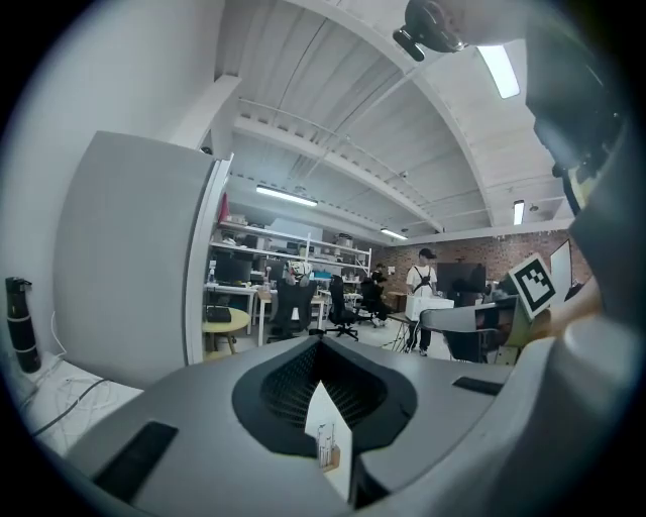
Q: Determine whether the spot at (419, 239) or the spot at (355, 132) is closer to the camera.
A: spot at (355, 132)
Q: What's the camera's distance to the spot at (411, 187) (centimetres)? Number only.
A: 235
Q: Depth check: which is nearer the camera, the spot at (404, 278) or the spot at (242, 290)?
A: spot at (242, 290)
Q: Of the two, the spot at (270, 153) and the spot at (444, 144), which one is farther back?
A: spot at (270, 153)
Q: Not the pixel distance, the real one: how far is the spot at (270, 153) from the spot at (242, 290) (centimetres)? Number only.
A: 214
